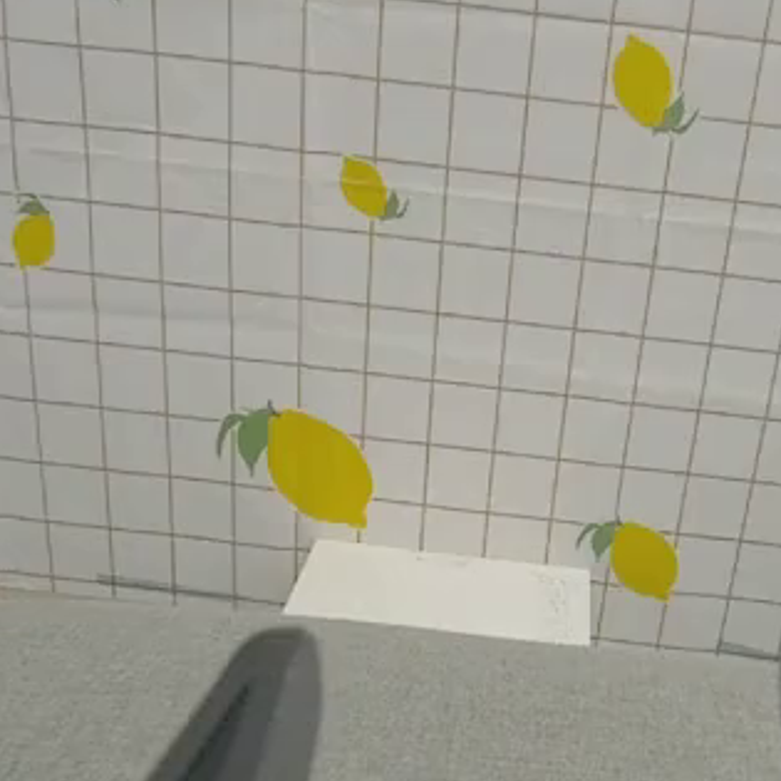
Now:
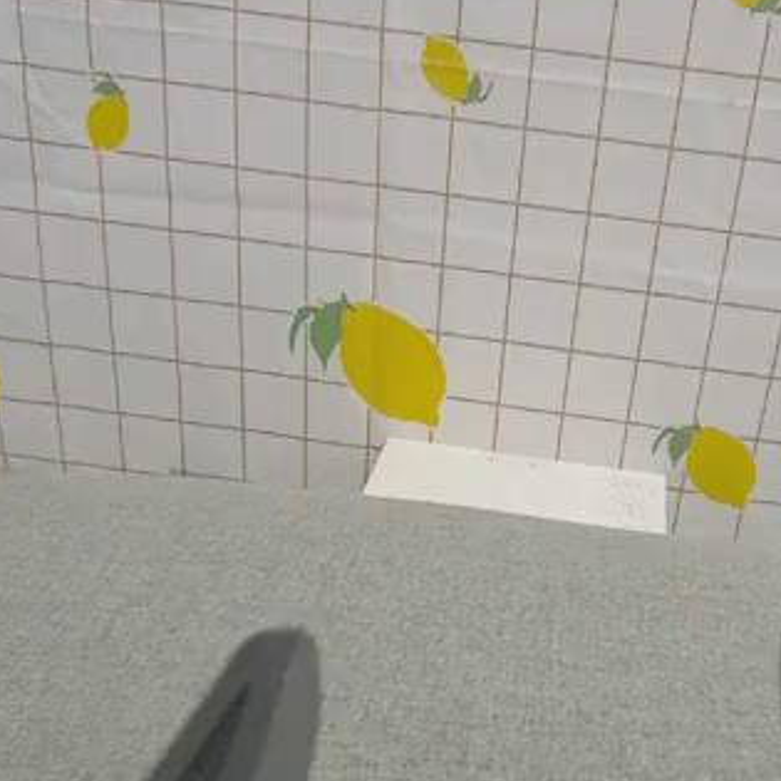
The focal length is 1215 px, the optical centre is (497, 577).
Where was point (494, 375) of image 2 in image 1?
[419, 477]
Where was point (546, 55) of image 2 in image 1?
[460, 174]
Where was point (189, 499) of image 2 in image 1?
[102, 624]
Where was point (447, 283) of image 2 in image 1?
[371, 390]
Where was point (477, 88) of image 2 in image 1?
[394, 204]
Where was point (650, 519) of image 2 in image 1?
[576, 613]
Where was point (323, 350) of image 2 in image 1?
[250, 456]
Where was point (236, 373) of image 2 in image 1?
[164, 479]
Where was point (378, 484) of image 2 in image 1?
[306, 586]
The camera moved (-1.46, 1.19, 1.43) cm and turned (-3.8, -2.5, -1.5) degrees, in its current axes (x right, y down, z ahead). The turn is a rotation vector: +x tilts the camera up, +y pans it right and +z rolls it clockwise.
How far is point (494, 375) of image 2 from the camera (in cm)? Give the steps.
Same point in image 1: (419, 477)
Lens distortion: small
Without the rotation = (419, 477) rotated by (3.8, 2.5, 1.5) degrees = (475, 394)
Disparity in x = 475 - 494 = -19 px
Pixels from centre = 475 - 497 = -22 px
Depth = (focal length · move right - pixels from centre · move ahead) / disparity = (1215 · (-1.46) - (-22) · 1.43) / (-19) = (-1773.9 - (-31.46)) / (-19) = -1742.44 / (-19) = 91.7 cm
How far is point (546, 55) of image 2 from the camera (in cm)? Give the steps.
Same point in image 1: (460, 174)
Lens distortion: small
Without the rotation = (460, 174) rotated by (3.8, 2.5, 1.5) degrees = (525, 82)
Disparity in y = 82 - 55 = 27 px
Pixels from centre = 82 - 577 = -495 px
Depth = (focal length · move down - pixels from centre · move ahead) / disparity = (1215 · 1.19 - (-495) · 1.43) / 27 = (1445.85 - (-707.85)) / 27 = 2153.7 / 27 = 79.8 cm
